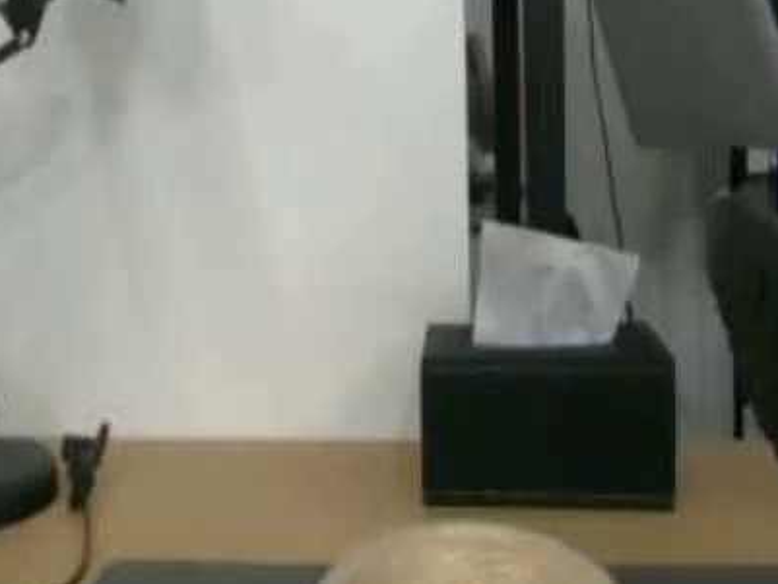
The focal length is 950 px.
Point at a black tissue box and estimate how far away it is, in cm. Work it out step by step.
Location: (569, 429)
Endpoints: (421, 414), (674, 414)
Size in the image = 674 - 421 = 253 px
True size ≈ 19.7 cm
Distance = focal length * true size / size in the image = 950 * 19.7 / 253 = 74.0 cm
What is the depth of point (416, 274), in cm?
93.8
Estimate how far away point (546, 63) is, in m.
1.01
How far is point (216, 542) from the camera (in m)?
0.75
